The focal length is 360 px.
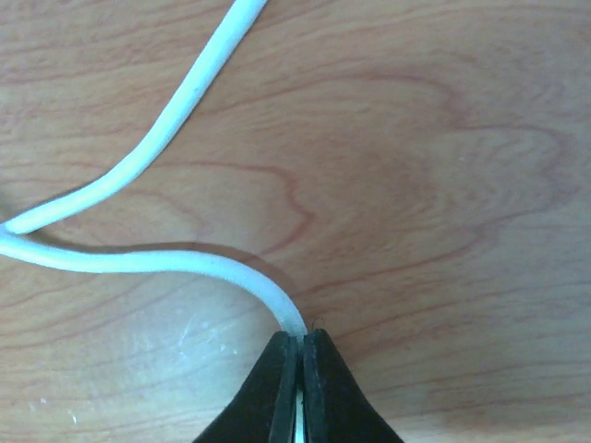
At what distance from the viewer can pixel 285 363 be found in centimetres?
7.5

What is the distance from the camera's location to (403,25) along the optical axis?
82 millimetres

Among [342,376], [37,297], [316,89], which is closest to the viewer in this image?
[342,376]

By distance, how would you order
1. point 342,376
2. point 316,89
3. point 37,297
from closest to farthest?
point 342,376 < point 316,89 < point 37,297

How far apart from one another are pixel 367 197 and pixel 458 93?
31mm

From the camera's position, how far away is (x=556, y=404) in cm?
9.2

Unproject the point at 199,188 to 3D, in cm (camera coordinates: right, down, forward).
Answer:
(-2.6, -0.8, 9.5)

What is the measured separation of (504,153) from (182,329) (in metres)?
0.10

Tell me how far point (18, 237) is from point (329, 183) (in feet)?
0.30

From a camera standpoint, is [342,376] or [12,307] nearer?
[342,376]

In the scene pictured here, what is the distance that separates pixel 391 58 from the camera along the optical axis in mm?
83

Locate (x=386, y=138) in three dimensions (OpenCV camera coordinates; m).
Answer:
(0.022, -0.020, 0.087)

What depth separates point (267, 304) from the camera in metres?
0.10

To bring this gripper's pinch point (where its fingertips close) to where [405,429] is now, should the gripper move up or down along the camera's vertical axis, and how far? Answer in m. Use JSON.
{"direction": "down", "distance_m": 0.024}

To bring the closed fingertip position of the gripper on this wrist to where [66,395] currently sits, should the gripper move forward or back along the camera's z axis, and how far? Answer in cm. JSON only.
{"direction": "forward", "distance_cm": 1.7}

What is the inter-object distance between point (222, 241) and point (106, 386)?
61 millimetres

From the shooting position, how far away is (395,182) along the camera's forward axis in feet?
0.29

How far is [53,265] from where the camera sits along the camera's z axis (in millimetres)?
102

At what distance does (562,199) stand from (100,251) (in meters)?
0.12

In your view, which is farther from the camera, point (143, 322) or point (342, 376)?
point (143, 322)

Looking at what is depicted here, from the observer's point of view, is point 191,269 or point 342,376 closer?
point 342,376

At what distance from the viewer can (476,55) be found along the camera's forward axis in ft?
0.27

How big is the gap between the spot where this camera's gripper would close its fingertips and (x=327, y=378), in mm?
29

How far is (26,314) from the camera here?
0.360 feet

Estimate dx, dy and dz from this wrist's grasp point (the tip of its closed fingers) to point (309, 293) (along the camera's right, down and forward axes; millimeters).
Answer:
(3, -14, 1)

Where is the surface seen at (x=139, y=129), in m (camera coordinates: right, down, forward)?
(-0.041, -0.024, 0.095)
